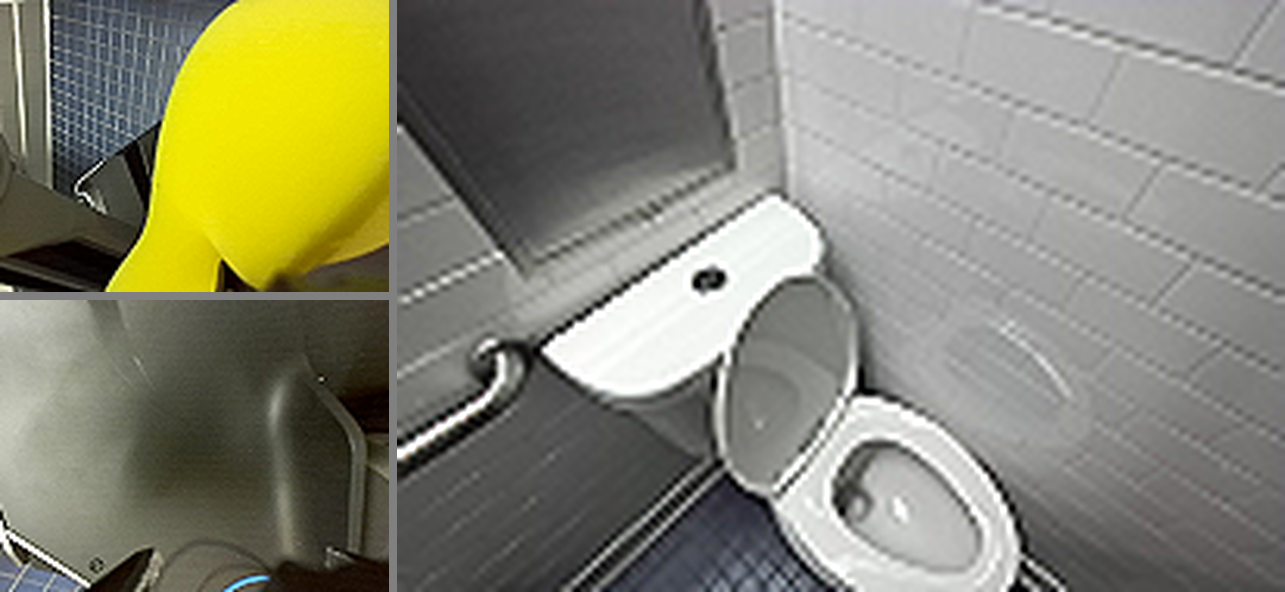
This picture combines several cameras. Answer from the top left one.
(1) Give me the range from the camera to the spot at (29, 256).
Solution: 0.246 m
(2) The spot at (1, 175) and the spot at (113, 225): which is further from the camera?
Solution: the spot at (113, 225)
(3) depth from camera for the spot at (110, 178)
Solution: 0.593 m
